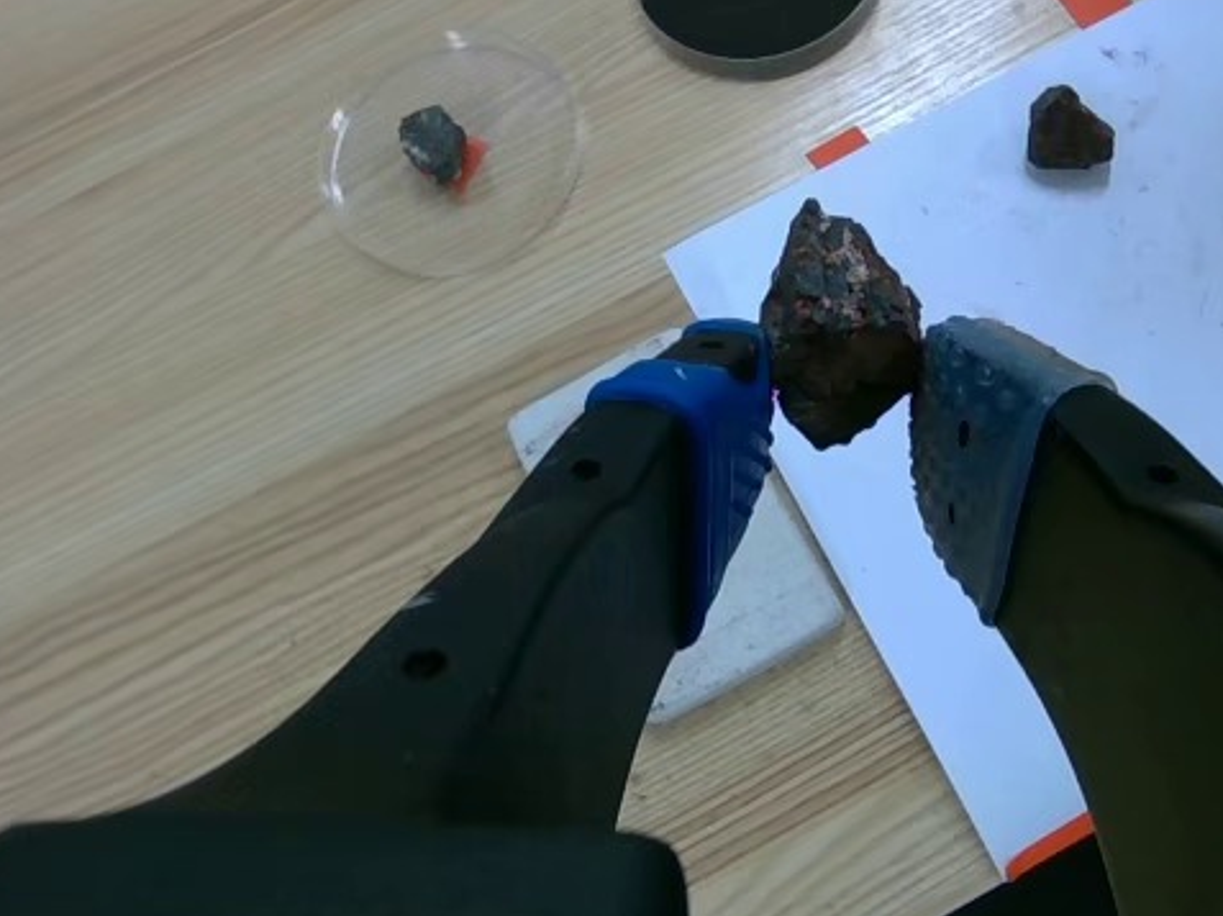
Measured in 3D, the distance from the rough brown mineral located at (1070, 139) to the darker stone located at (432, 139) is 8.0 inches.
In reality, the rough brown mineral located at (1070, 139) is 0.9 inches wide.
